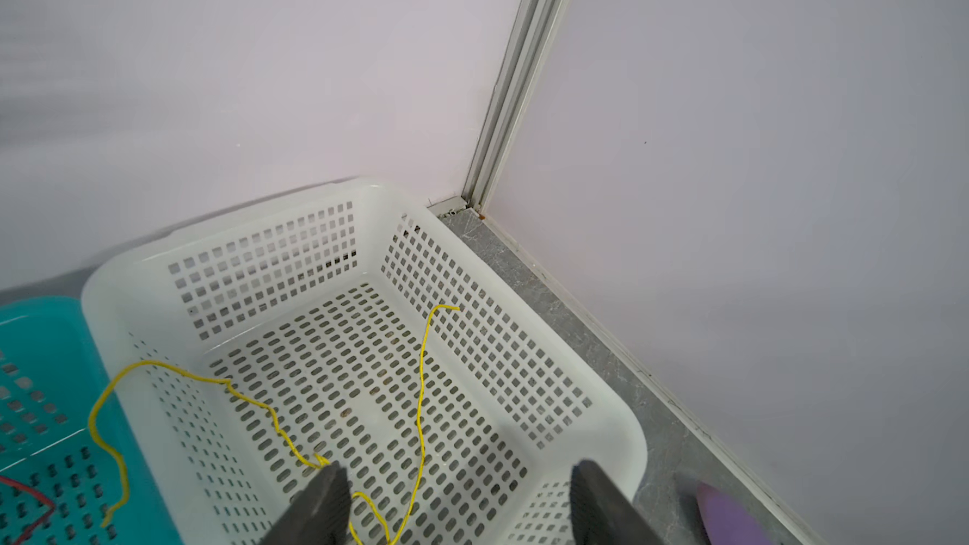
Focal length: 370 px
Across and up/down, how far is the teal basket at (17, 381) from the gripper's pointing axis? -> Left by 27.9 centimetres, down by 7.4 centimetres
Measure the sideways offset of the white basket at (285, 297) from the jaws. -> Left by 16.6 centimetres
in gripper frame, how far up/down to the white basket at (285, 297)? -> Down by 9.5 centimetres
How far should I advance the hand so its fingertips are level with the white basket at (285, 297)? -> 26.4 centimetres
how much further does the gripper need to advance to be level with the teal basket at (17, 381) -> 12.6 centimetres
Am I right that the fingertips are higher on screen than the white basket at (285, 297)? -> No
